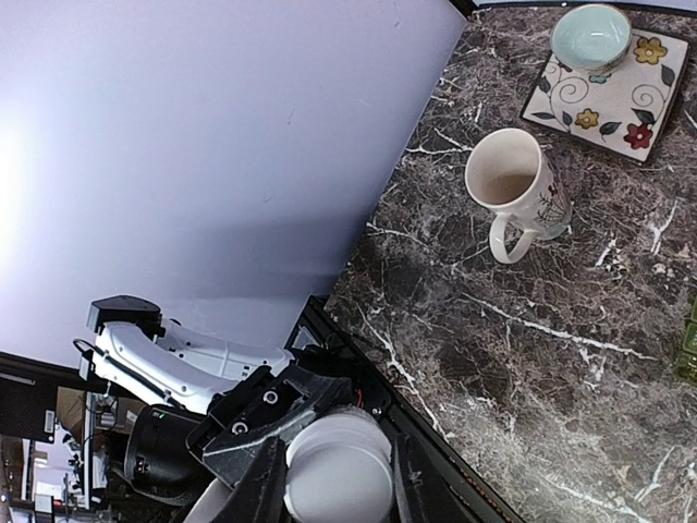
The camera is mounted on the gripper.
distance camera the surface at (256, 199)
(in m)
0.636 metres.

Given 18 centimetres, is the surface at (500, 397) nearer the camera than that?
No.

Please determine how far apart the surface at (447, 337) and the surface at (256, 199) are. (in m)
0.389 metres.

